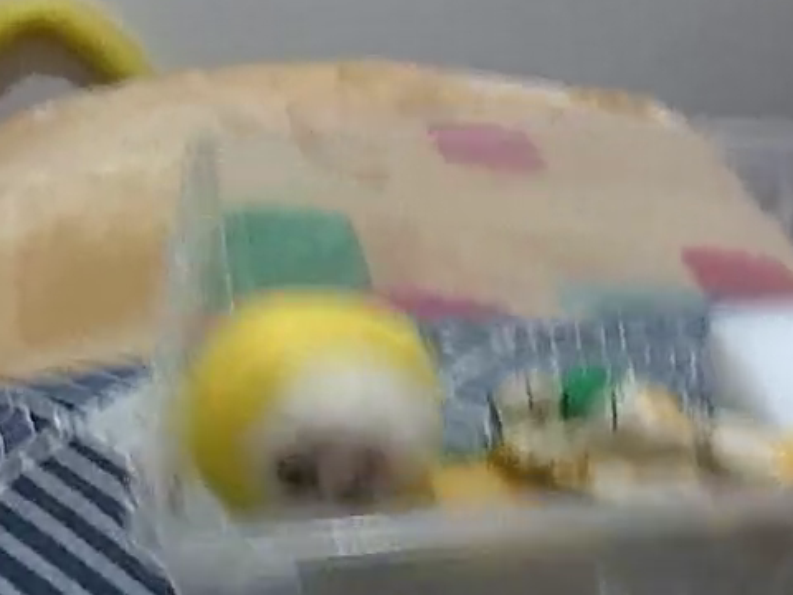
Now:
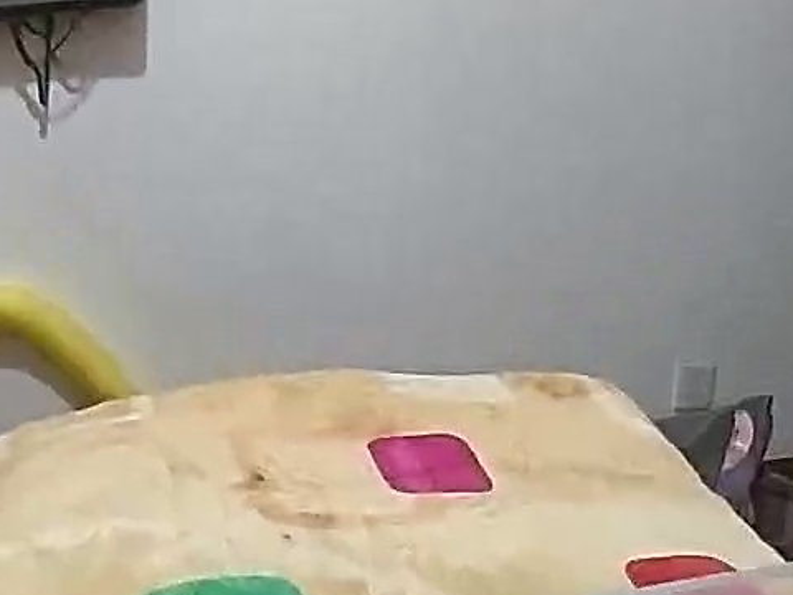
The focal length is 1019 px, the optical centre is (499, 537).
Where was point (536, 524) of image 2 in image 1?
[591, 209]
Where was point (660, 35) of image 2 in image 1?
out of view
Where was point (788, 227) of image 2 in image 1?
out of view
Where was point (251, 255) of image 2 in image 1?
out of view
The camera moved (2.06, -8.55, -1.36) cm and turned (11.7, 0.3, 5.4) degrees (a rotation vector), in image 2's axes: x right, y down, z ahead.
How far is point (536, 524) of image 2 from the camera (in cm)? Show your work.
Same point in image 1: (591, 209)
Lens distortion: too large to triangulate
Estimated depth ≈ 75.1 cm
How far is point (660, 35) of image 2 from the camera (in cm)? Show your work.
Same point in image 1: out of view, so can't triangulate
Estimated depth ≈ 159.8 cm
